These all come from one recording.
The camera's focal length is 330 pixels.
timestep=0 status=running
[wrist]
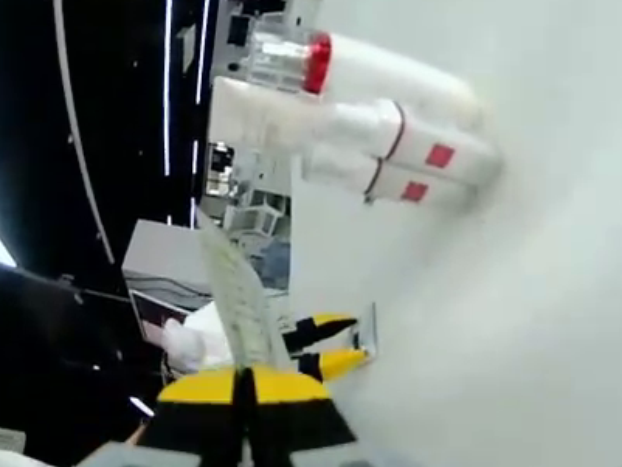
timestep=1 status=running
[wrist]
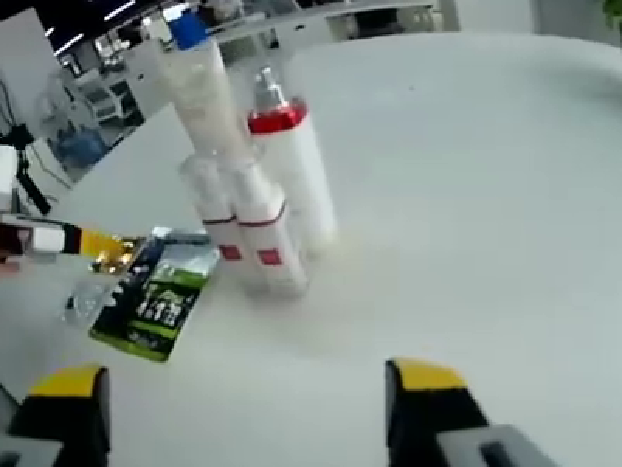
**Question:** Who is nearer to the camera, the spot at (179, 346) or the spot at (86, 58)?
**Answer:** The spot at (179, 346)

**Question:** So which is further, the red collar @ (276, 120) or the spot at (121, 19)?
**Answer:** The spot at (121, 19)

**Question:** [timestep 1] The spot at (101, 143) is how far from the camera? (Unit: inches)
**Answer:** 115.5 inches

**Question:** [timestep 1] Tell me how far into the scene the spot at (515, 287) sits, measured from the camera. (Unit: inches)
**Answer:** 8.2 inches

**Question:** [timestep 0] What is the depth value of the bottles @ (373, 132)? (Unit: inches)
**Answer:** 6.4 inches

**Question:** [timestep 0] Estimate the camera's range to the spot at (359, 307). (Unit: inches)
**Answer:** 14.4 inches

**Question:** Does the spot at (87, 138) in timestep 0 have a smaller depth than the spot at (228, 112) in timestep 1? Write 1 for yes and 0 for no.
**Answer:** 0

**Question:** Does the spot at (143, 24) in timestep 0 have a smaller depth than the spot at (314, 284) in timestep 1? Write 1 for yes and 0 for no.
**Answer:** 0

